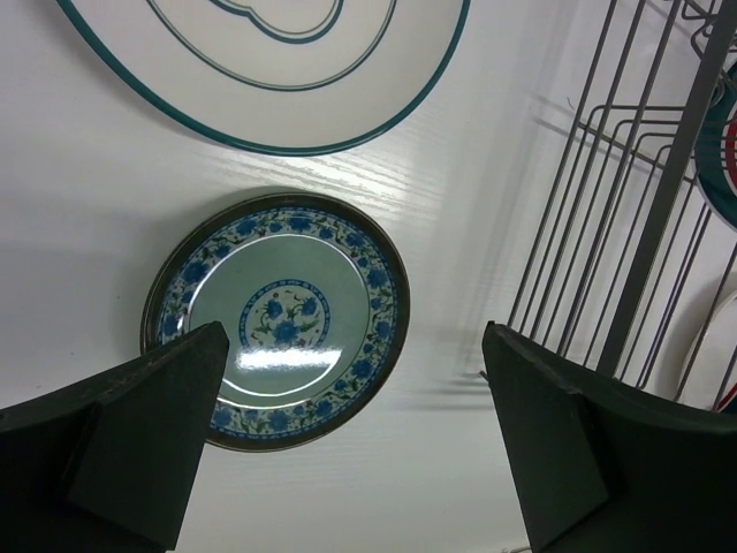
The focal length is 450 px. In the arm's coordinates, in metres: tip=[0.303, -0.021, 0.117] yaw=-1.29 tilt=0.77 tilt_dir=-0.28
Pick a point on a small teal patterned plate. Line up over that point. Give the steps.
Small teal patterned plate: at (301, 277)
Where the gripper would land: (266, 270)
Gap right in the picture ≈ 0.019 m
Gap up in the picture ≈ -0.006 m
Picture right, in the arm's axes = (cos(yaw), sin(yaw)) = (cos(-1.29), sin(-1.29)) = (0.277, -0.961)
Picture up, in the arm's axes = (-sin(yaw), cos(yaw)) = (0.961, 0.277)
Move = gap right × picture right + gap up × picture up = 0.019 × (0.277, -0.961) + (-0.006) × (0.961, 0.277) = (-0.001, -0.020) m
New position = tip + move = (0.303, -0.021) + (-0.001, -0.020) = (0.302, -0.041) m
Length of the move = √((-0.001)² + (-0.020)²) = 0.02002 m
Lined up before the move (within 0.02 m)? 0.02002 ≥ 0.02, so no
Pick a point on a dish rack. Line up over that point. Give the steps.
Dish rack: at (620, 169)
Where the gripper would land: (266, 270)
Gap right in the picture ≈ 0.194 m
Gap up in the picture ≈ 0.052 m
Picture right, in the arm's axes = (cos(yaw), sin(yaw)) = (cos(-1.29), sin(-1.29)) = (0.277, -0.961)
Picture up, in the arm's axes = (-sin(yaw), cos(yaw)) = (0.961, 0.277)
Move = gap right × picture right + gap up × picture up = 0.194 × (0.277, -0.961) + 0.052 × (0.961, 0.277) = (0.104, -0.172) m
New position = tip + move = (0.303, -0.021) + (0.104, -0.172) = (0.407, -0.193) m
Length of the move = √(0.104² + (-0.172)²) = 0.201 m
Lined up before the move (within 0.02 m)? 0.201 ≥ 0.02, so no
